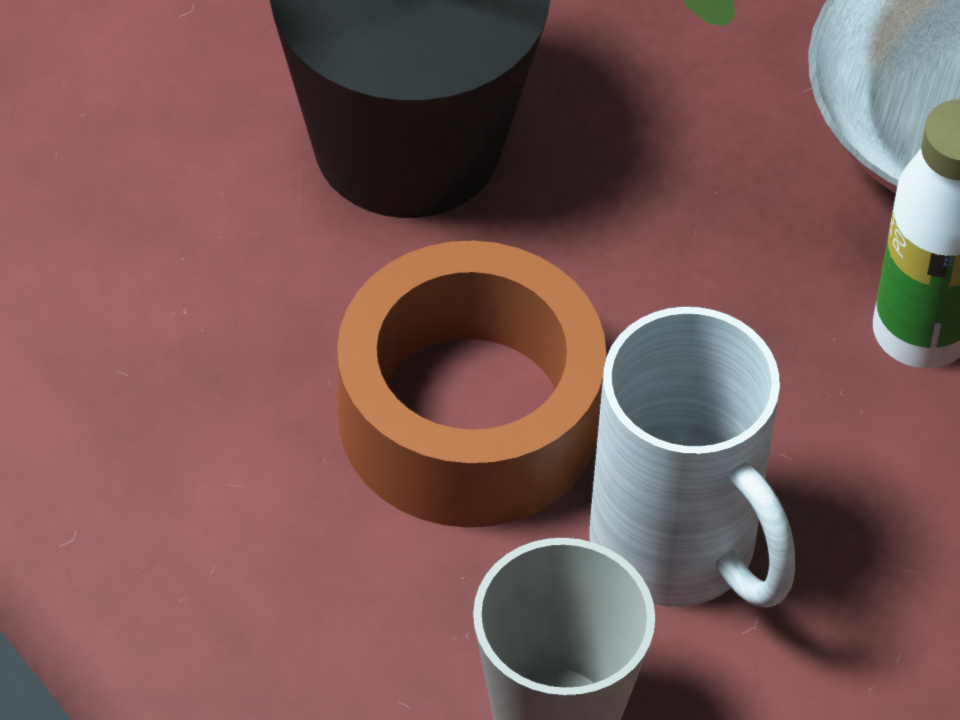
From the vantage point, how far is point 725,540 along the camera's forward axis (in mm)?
1568

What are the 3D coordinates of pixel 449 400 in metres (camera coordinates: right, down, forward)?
(-0.012, 0.017, 1.653)

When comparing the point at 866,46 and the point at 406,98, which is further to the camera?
the point at 866,46

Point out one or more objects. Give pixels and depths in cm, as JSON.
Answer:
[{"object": "cup", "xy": [562, 631], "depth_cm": 156.1}]

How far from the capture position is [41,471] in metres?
1.629

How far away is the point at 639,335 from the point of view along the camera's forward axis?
1.543m

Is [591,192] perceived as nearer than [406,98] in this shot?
No

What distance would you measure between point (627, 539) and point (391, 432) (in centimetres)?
10.2

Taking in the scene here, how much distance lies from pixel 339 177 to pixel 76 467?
17.1cm

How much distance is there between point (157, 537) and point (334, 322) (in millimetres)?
126

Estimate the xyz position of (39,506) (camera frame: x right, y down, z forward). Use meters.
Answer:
(-0.177, 0.059, 1.619)

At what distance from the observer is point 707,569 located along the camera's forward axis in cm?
158.1

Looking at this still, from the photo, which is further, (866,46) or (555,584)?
(866,46)

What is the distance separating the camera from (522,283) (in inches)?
64.08

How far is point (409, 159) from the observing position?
5.431 feet

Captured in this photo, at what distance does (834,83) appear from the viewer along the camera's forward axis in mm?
1719

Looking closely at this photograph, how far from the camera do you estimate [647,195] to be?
5.623 ft

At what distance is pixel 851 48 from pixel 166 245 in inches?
12.05
